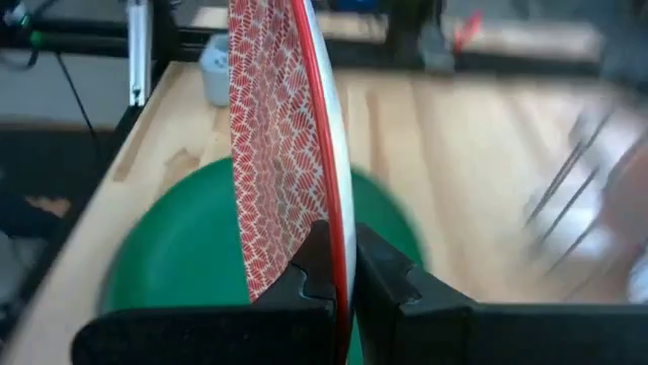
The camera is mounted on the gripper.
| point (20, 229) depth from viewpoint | 320 mm |
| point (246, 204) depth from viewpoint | 163 mm |
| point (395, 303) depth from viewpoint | 60 mm |
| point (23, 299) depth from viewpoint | 280 mm |
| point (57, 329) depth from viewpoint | 267 mm |
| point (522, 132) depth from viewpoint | 470 mm |
